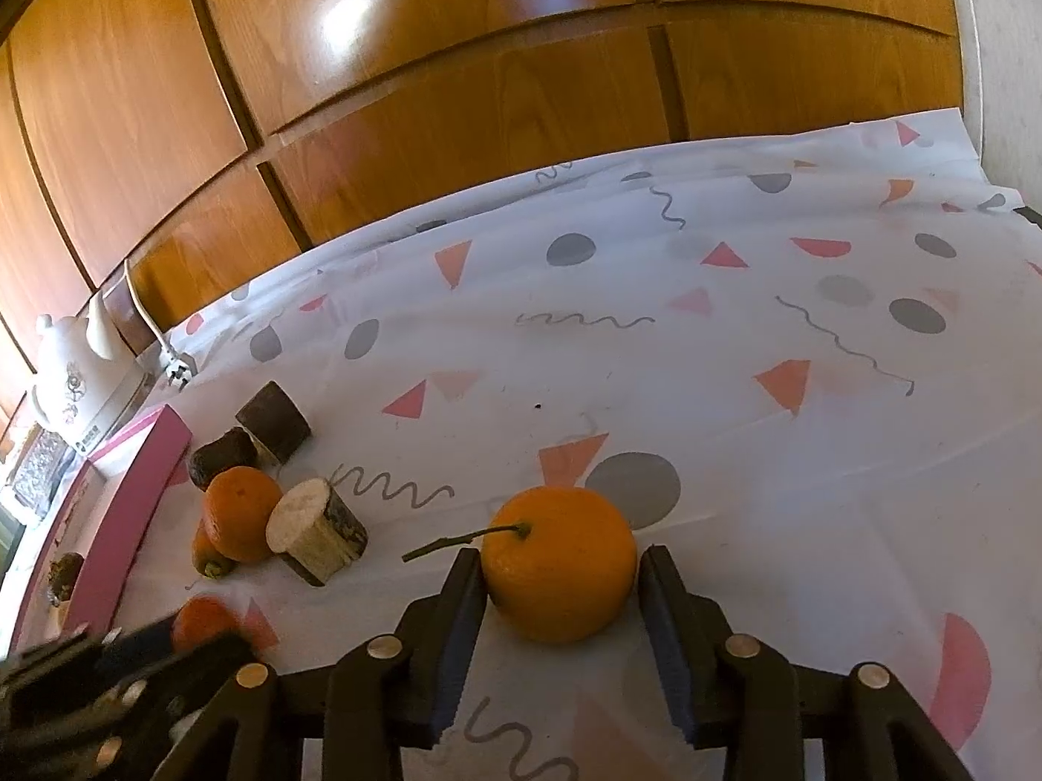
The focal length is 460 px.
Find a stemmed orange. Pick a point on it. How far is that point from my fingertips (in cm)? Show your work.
Where the fingertips would meet: pixel (568, 563), depth ≈ 12.9 cm
Stemmed orange: pixel (560, 565), depth ≈ 9.9 cm
Forward = object depth - fingertip depth = 9.9 - 12.9 = -3.0 cm
Right of the fingertips ≈ -0.2 cm
Down from the fingertips ≈ -0.8 cm
Distance = sqrt(forward^2 + right^2 + down^2) = sqrt((-3.0)^2 + (-0.2)^2 + (-0.8)^2) = 3.1 cm
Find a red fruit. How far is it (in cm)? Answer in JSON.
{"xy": [202, 621], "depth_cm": 11.5}
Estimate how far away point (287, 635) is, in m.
0.129
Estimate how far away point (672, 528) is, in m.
0.127
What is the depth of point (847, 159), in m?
0.286
